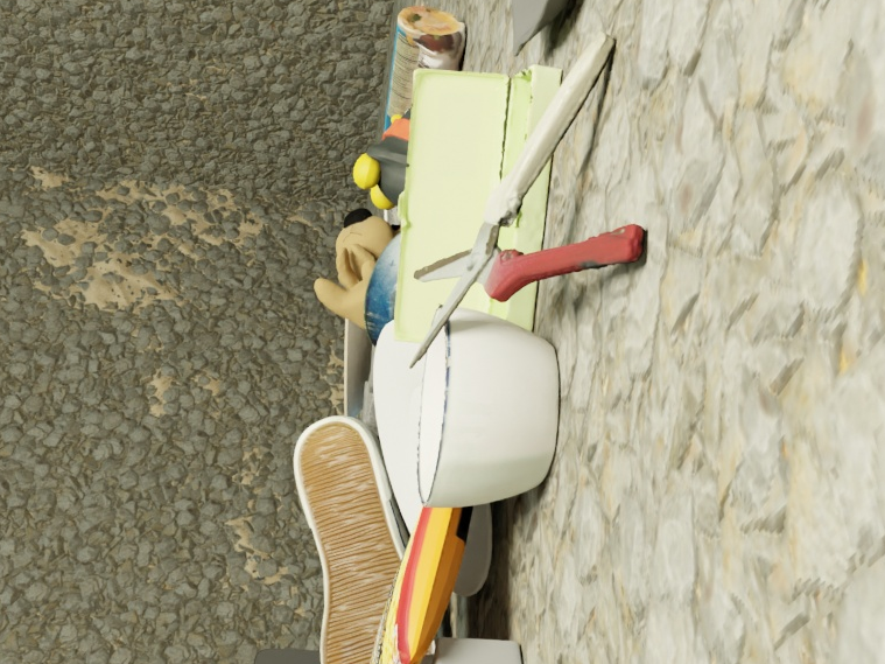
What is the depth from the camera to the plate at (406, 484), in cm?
79.7
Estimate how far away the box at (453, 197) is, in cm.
69.9
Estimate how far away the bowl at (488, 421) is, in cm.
60.4
